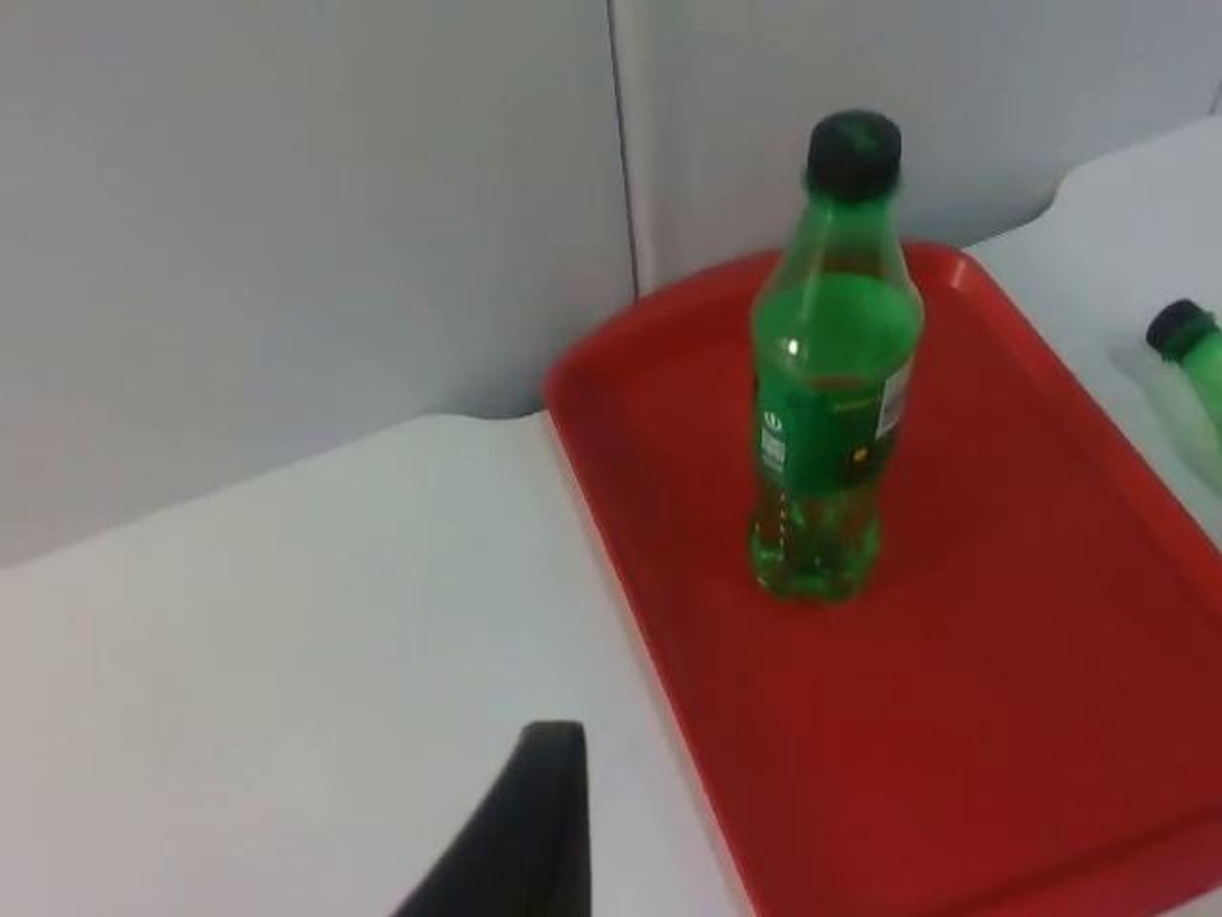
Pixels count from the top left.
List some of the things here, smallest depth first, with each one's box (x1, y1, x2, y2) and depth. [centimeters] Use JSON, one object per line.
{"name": "green plastic bottle", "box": [748, 111, 924, 602], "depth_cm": 40.9}
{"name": "red tray", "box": [546, 245, 1222, 917], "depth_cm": 50.2}

